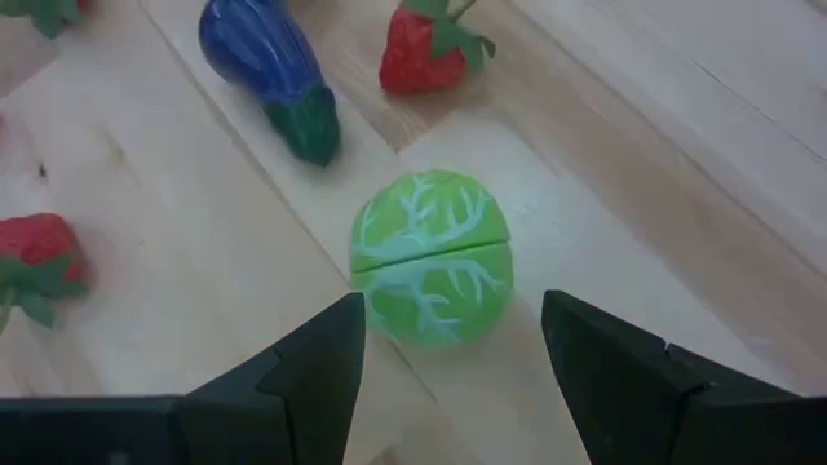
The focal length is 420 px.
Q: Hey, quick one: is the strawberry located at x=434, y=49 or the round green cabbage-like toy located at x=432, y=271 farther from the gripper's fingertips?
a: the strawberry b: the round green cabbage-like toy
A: a
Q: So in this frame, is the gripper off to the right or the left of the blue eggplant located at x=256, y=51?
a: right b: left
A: a
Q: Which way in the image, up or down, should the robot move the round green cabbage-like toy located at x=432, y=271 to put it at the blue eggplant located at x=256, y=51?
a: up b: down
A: a
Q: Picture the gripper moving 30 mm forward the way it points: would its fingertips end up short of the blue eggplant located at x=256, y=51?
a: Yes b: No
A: a
